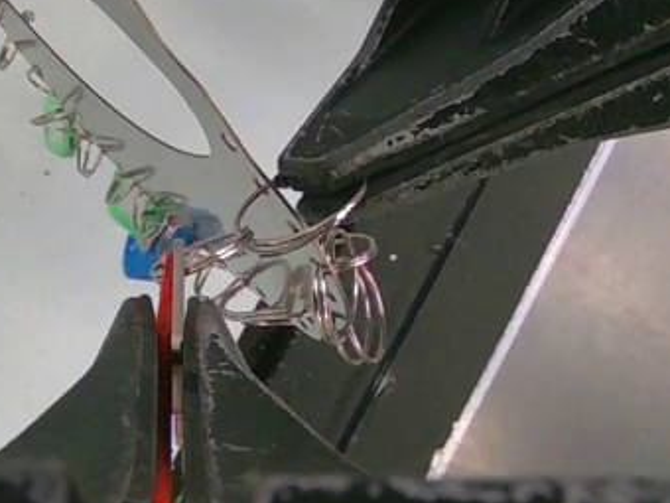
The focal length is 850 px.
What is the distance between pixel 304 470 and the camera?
7.9 centimetres

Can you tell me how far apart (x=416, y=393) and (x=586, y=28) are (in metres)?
0.39

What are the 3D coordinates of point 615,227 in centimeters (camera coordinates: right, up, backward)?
(16.8, 1.6, -55.6)

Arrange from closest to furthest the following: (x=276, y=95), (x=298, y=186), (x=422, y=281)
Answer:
(x=298, y=186), (x=276, y=95), (x=422, y=281)

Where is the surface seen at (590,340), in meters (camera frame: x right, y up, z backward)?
(0.152, -0.053, -0.558)

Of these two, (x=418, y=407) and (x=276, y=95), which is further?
(x=418, y=407)

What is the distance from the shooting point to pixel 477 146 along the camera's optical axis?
13.9cm

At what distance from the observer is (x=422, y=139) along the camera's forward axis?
137 mm

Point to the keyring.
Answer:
[129,62]

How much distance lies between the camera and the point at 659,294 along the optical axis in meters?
0.58

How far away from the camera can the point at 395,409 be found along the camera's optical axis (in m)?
0.50

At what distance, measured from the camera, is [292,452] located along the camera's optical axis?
8.4 centimetres

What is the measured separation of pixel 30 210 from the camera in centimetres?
39.7

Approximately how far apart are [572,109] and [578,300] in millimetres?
429

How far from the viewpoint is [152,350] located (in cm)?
11.2

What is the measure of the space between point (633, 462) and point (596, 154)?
7.86 inches

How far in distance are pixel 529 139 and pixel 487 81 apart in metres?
0.01

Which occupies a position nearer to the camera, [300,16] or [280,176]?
[280,176]
